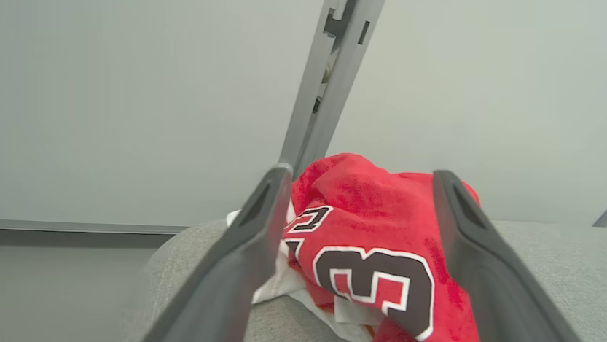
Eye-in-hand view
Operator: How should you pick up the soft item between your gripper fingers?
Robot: Close the fingers gently around a raised fold of the fabric and lift it slowly so it doesn't slip or snag.
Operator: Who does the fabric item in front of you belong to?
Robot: I can't tell who owns it from the photo.
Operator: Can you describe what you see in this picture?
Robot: A crumpled red cloth with black-and-white lettering or numbering lies with some white fabric on a grey textured surface, between two gripper fingers and in front of pale panels with a slotted metal upright.
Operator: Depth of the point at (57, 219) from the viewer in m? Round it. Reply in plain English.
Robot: The point at (57, 219) lies at roughly 0.61 m from the camera.
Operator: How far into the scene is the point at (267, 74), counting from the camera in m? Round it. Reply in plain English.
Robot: The point at (267, 74) lies at roughly 0.53 m from the camera.
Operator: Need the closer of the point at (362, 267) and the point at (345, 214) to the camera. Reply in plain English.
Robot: Between the point at (362, 267) and the point at (345, 214), the one that comes first in depth is the point at (362, 267).
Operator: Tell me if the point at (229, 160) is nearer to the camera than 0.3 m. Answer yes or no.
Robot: no
